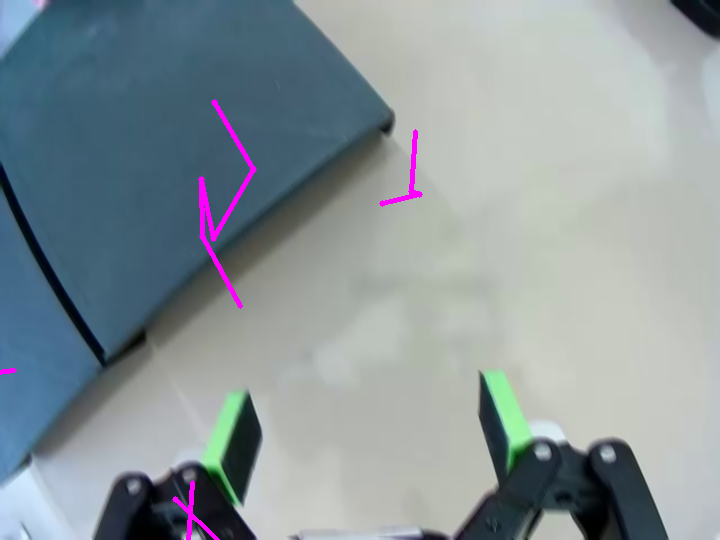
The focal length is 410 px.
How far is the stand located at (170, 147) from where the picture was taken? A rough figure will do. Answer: Somewhere near 20 cm.
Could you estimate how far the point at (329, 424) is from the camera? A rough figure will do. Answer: About 24 cm from the camera.
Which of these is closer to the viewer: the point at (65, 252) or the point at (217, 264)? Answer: It's the point at (65, 252).
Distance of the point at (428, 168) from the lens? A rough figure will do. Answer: Roughly 25 cm from the viewpoint.
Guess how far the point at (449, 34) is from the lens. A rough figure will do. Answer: Its depth is about 26 cm.
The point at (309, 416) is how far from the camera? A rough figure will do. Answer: I'd estimate 25 cm.
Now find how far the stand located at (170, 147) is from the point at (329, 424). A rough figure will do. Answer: roughly 19 cm
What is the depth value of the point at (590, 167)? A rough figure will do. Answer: Maybe 23 cm.
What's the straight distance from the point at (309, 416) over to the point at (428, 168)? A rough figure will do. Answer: Estimated: 17 cm.
